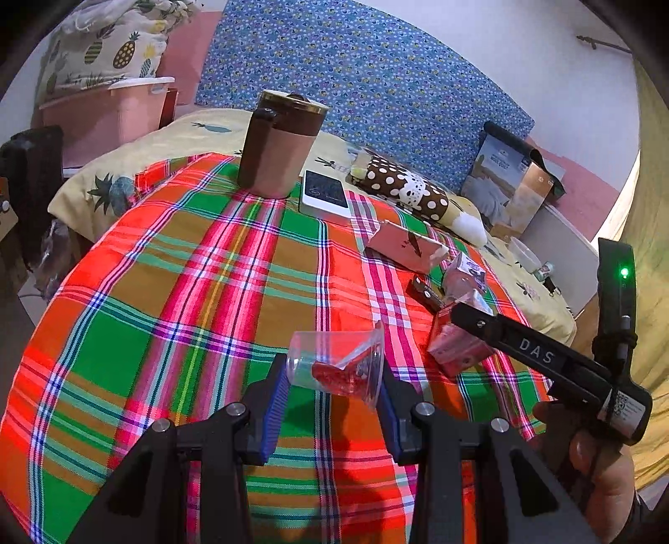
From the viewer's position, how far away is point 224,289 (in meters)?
0.18

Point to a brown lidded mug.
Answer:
(280, 142)

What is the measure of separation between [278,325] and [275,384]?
0.276ft

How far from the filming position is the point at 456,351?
0.19 metres

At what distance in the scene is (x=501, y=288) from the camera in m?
0.40

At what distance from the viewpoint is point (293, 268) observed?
0.23 metres

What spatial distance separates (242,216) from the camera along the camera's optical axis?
0.25m

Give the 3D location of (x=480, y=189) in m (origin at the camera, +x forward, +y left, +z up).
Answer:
(1.216, -0.852, 0.599)

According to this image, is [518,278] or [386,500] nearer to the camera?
[386,500]

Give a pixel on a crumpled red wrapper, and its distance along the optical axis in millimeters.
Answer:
(343, 374), 99 millimeters

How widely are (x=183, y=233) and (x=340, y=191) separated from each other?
0.26 metres

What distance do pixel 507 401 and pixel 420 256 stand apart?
0.628 ft

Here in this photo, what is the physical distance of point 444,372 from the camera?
0.20 metres

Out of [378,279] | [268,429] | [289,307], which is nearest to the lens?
[268,429]

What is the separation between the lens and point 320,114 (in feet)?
0.82

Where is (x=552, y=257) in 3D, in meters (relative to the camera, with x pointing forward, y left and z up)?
(1.035, -1.230, 0.204)

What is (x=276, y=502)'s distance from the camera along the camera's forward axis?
93 mm

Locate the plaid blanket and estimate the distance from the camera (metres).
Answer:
[167,293], 0.152 metres

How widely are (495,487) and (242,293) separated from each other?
18.3cm

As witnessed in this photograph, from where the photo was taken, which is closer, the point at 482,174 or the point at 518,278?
the point at 518,278
